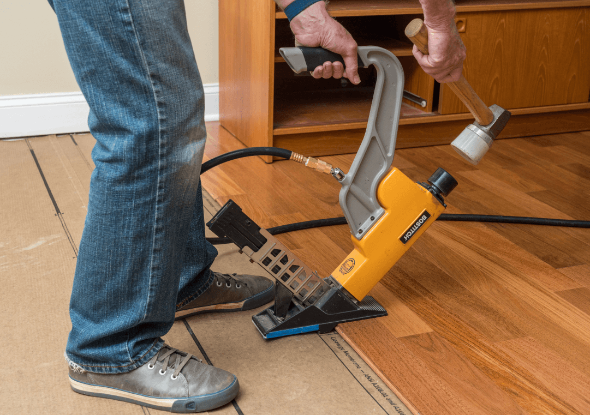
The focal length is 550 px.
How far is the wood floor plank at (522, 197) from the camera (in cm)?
183.7
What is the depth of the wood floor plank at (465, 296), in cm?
126.8
